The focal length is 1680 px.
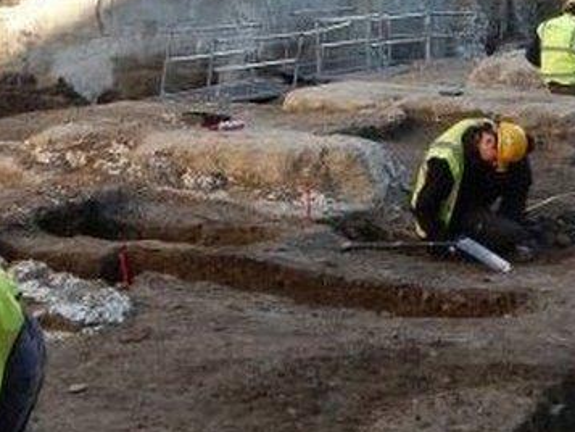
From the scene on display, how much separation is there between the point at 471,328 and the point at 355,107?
7623mm

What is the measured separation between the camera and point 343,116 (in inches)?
619

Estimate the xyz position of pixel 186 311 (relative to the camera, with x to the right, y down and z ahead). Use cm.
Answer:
(-55, 52, 905)

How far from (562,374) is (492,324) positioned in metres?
1.17

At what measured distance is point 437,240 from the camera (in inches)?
416

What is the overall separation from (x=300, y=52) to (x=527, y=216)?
459 inches

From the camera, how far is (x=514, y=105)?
49.9 feet

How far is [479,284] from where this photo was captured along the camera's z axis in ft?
32.1

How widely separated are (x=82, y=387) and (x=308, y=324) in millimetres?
1607

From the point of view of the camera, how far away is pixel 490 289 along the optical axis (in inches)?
379

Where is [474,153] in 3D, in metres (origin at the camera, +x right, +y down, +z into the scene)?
(1.17, -0.39, 10.53)

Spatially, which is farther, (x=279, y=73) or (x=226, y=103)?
(x=279, y=73)

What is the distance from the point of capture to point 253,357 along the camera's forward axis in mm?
7999

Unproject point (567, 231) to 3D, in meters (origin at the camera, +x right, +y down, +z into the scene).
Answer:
(1.93, 0.11, 11.56)

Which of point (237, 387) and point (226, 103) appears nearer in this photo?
point (237, 387)

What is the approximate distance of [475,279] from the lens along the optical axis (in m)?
9.95

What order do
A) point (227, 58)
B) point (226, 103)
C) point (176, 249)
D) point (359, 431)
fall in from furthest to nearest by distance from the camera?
point (227, 58) → point (226, 103) → point (176, 249) → point (359, 431)

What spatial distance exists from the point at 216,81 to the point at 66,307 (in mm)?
12328

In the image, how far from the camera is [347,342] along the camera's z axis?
8260 mm

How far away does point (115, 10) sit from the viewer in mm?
19115

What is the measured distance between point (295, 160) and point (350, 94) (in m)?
4.26

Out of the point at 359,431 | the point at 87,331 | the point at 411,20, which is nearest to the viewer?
the point at 359,431

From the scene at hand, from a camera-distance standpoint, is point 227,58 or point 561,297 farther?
point 227,58
